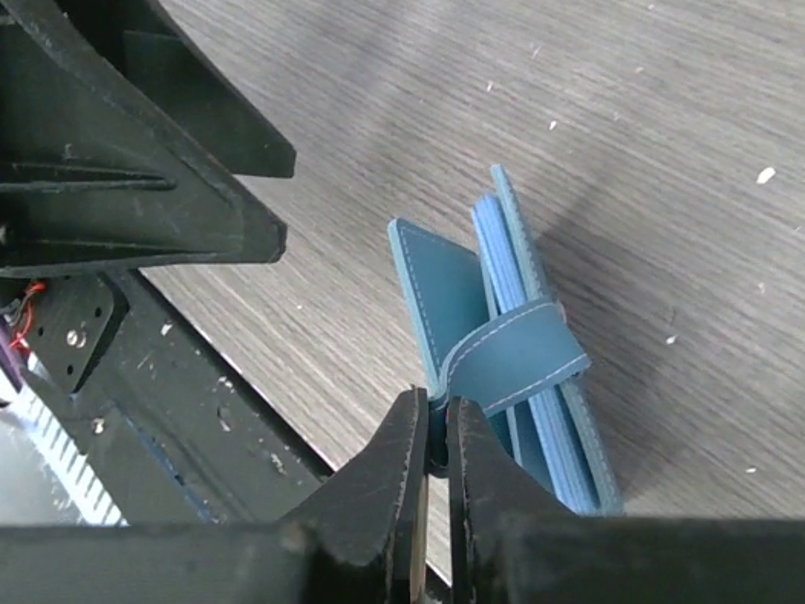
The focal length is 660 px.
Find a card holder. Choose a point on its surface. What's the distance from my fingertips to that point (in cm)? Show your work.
Where the fingertips would meet: pixel (437, 412), depth ≈ 14.9 cm
Card holder: pixel (502, 357), depth ≈ 15.5 cm
Forward = object depth − fingertip depth = 15.5 − 14.9 = 0.6 cm
Right of the fingertips ≈ 1.5 cm
Down from the fingertips ≈ -1.2 cm
Total distance = √(forward² + right² + down²) = √(0.6² + 1.5² + (-1.2)²) = 2.0 cm
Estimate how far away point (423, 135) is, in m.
0.285
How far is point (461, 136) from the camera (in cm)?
27.6
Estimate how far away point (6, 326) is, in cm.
43.0
